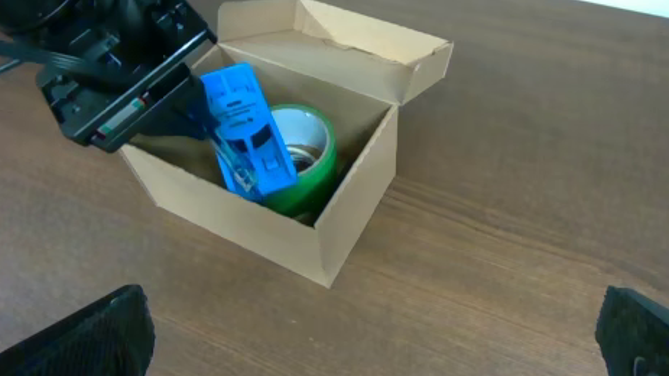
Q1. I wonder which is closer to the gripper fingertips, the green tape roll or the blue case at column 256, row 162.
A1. blue case

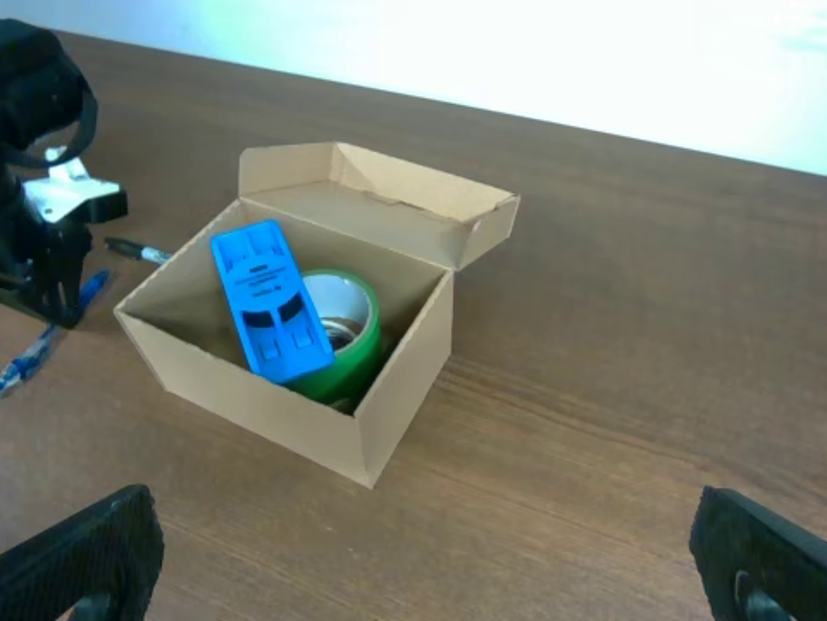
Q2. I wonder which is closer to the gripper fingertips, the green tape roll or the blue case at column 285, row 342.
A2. blue case

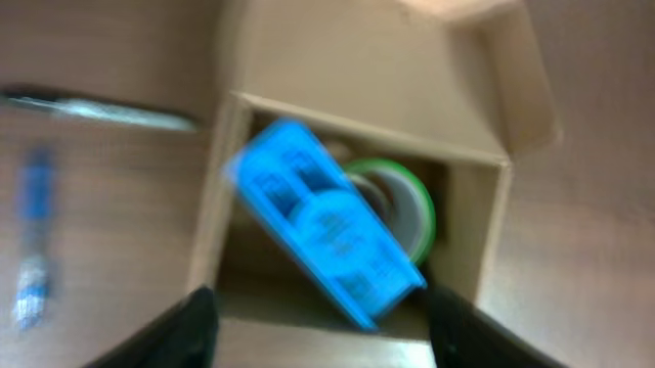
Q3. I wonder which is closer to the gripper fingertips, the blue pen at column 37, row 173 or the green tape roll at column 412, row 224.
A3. green tape roll

